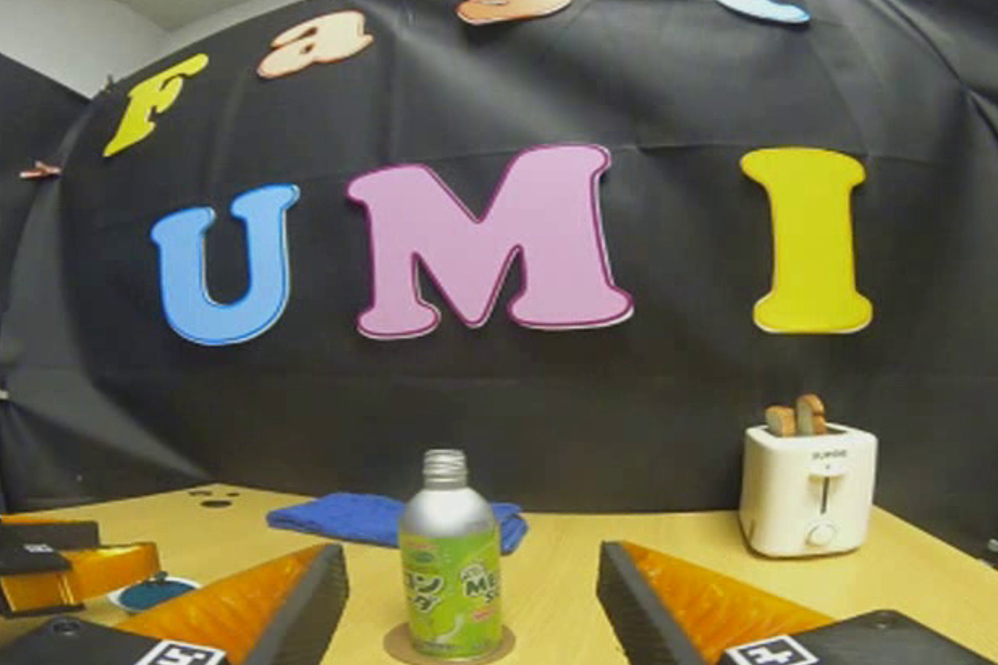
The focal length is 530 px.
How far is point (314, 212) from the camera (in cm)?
87.4
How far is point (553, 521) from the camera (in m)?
0.747
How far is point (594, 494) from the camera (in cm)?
76.5
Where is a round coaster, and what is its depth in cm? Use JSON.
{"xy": [398, 648], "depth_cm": 38.6}
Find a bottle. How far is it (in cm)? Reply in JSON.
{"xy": [448, 539], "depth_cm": 35.1}
